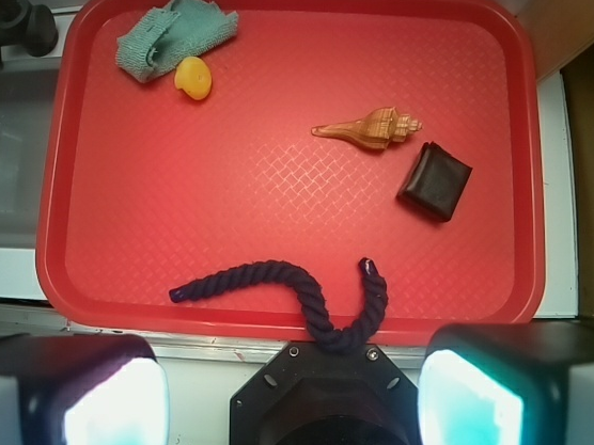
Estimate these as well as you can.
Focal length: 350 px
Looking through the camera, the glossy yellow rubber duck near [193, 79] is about 28.4cm away.
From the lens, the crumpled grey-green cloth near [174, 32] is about 30.0cm away.
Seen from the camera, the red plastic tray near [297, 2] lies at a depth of 31.0cm.
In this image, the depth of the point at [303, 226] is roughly 29.3cm.
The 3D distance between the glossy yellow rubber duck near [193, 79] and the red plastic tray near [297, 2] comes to 11.9cm.
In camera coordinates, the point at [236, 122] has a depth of 30.2cm.
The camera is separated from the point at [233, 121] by 30.2cm.
